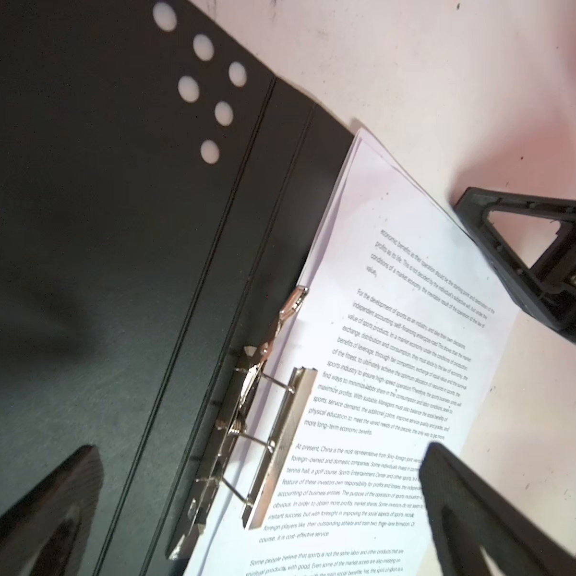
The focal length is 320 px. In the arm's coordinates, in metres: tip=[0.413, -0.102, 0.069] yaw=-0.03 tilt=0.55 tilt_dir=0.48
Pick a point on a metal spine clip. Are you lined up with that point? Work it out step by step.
Metal spine clip: at (247, 373)
Spot straight below the gripper: (192, 385)
Offset right in the image ≈ 0.023 m
Offset up in the image ≈ 0.003 m
Image right, in the arm's axes = (cos(yaw), sin(yaw)) = (cos(-0.03), sin(-0.03)) = (1.000, -0.030)
Image up, in the arm's axes = (-sin(yaw), cos(yaw)) = (0.030, 1.000)
Move = offset right * image right + offset up * image up = 0.023 * (1.000, -0.030) + 0.003 * (0.030, 1.000) = (0.023, 0.002) m
New position = tip + move = (0.413, -0.102) + (0.023, 0.002) = (0.436, -0.100) m
Distance to move = sqrt(0.023^2 + 0.002^2) = 0.023 m
Lined up (within 0.02 m)? 0.023 >= 0.02, so no
